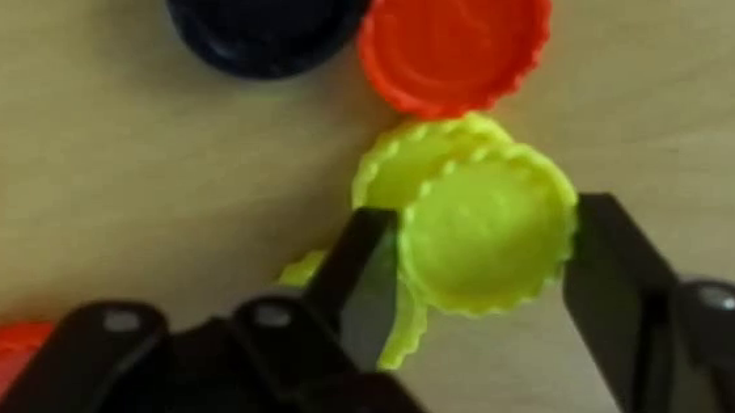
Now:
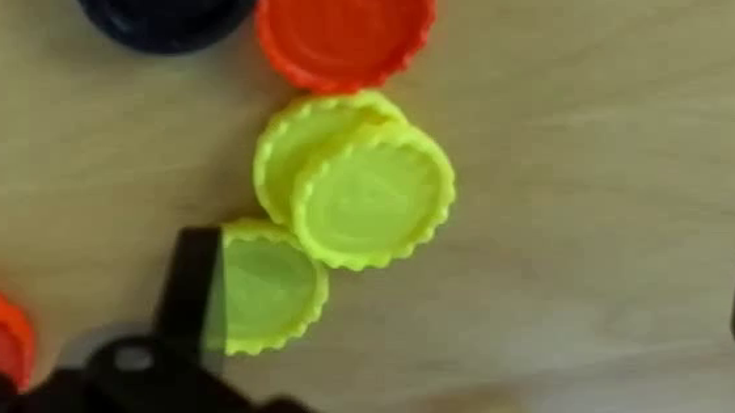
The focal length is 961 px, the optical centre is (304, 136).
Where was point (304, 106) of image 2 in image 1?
[411, 129]
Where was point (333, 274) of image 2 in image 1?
[431, 308]
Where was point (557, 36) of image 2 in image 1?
[674, 53]
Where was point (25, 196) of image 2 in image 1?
[110, 228]
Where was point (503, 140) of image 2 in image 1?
[612, 164]
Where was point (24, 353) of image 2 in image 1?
hidden
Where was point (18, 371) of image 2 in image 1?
hidden
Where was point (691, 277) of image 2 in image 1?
out of view
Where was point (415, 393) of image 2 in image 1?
out of view
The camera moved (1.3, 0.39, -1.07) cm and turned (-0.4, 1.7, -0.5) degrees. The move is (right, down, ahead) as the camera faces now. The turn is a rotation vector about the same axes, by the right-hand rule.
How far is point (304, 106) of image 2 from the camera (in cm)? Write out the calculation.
Match in image 1: (411, 129)
Lens distortion: small
With the camera's turn undone = (411, 129) rotated by (0.4, -1.7, 0.5) degrees = (382, 123)
Shift in x = 382 - 304 = 78 px
Pixels from centre = 382 - 304 = 78 px
Depth = (focal length * move right - pixels from centre * move ahead) / shift = (961 * 1.3 - 78 * (-1.07)) / 78 = (1249.3 - (-83.46)) / 78 = 1332.76 / 78 = 17.1 cm
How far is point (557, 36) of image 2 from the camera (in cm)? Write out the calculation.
Match in image 1: (674, 53)
Lens distortion: small
With the camera's turn undone = (674, 53) rotated by (0.4, -1.7, 0.5) degrees = (643, 50)
Shift in x = 643 - 557 = 86 px
Pixels from centre = 643 - 304 = 339 px
Depth = (focal length * move right - pixels from centre * move ahead) / shift = (961 * 1.3 - 339 * (-1.07)) / 86 = (1249.3 - (-362.73)) / 86 = 1612.03 / 86 = 18.7 cm
